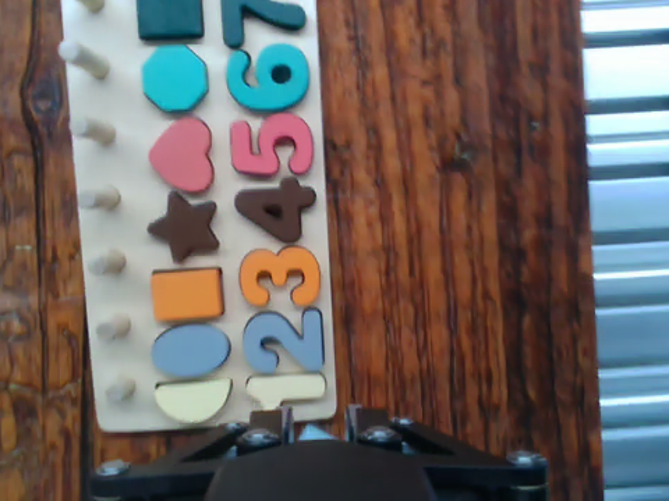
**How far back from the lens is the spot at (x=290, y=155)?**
36.1 centimeters

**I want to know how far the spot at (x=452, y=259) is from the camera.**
38.0 centimeters

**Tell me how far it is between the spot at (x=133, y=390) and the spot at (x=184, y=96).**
17.3 centimeters

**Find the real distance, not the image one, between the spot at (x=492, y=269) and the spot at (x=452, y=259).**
2.5 centimeters

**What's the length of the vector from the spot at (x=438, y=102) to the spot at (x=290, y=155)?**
9.3 centimeters

